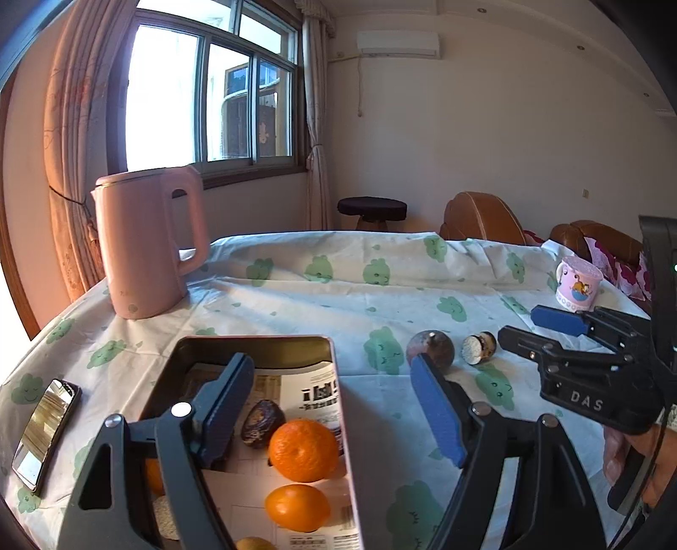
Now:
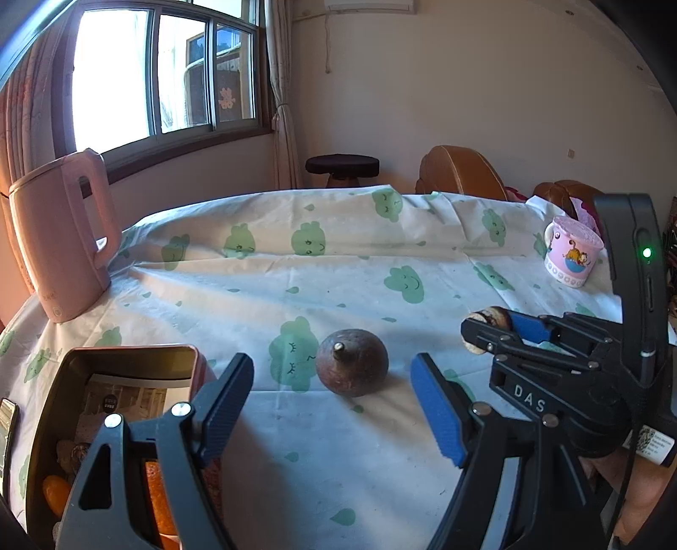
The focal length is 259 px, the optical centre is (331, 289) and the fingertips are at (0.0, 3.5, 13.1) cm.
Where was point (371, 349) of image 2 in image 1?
[446, 342]
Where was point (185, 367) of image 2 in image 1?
[307, 355]
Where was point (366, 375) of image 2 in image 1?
[445, 358]
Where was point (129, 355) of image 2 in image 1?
[253, 345]
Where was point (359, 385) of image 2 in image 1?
[443, 365]
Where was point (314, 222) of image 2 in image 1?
[381, 259]
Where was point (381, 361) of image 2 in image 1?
[453, 349]
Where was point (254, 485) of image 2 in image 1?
[372, 437]
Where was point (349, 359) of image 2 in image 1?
[435, 345]
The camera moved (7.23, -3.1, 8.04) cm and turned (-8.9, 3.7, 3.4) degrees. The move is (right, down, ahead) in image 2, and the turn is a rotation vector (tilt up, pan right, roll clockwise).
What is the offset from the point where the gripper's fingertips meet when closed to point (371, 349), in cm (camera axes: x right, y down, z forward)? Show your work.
Same point in image 1: (446, 342)
Lens distortion: too large to triangulate
Estimated depth ~ 15.8 cm
Right of the camera ~ 2.5 cm
Down from the camera ~ 3.8 cm
Offset = (right, down, depth) - fingertips = (2.5, 3.8, 15.8) - (0.0, 3.5, 13.1) = (2.5, 0.3, 2.7) cm
Between the fingers? no
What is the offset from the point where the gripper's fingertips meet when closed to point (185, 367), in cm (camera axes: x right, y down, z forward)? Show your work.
Same point in image 1: (307, 355)
Lens distortion: too large to triangulate
Estimated depth ~ 16.4 cm
Right of the camera ~ -10.7 cm
Down from the camera ~ 5.7 cm
Offset = (right, down, depth) - fingertips = (-10.7, 5.7, 16.4) - (0.0, 3.5, 13.1) = (-10.7, 2.2, 3.3) cm
Between the fingers? no
